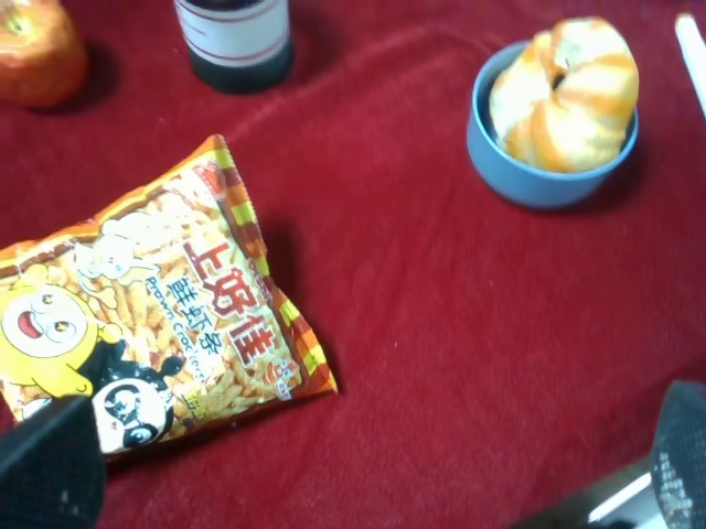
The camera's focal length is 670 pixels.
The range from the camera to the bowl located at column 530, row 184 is 45.5 cm.
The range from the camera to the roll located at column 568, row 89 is 43.4 cm.
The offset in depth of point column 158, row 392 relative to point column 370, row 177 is -12.3 cm.
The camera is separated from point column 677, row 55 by 56.5 cm.
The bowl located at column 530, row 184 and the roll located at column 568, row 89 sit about 6.5 cm from each other.
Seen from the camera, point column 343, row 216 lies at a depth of 48.2 cm.
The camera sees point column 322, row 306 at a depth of 45.2 cm.
